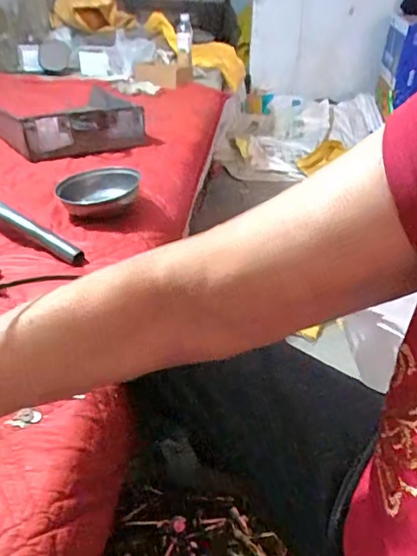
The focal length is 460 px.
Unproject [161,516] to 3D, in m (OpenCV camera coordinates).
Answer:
(-0.071, 0.359, 0.694)

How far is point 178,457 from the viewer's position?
71.0 cm

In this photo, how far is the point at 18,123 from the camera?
0.925 m

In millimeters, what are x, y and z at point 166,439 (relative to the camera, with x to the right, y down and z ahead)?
(-65, 249, 709)

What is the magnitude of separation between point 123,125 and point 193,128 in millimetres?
405

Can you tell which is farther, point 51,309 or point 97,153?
point 97,153

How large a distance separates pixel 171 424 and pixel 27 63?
66.64 inches

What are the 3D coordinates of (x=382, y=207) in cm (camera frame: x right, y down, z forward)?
(9.2, -3.7, 24.4)

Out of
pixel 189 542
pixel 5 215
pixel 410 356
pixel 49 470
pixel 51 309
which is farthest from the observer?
pixel 5 215

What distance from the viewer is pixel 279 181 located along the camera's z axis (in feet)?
7.353

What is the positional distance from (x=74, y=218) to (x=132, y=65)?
1544mm

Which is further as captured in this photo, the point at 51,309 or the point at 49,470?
the point at 49,470

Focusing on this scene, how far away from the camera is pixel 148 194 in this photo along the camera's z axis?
0.816 meters

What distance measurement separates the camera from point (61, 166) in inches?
38.66

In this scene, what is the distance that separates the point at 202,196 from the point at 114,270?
1736 millimetres

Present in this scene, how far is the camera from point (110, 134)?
102.2 centimetres

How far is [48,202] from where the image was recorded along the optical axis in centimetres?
85.3

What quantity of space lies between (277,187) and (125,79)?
824 mm

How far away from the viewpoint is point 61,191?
2.596 feet

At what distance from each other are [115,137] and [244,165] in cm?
149.2

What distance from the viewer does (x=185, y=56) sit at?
7.417 feet

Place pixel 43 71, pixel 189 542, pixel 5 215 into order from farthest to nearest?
pixel 43 71 → pixel 5 215 → pixel 189 542

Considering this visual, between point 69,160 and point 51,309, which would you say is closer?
point 51,309
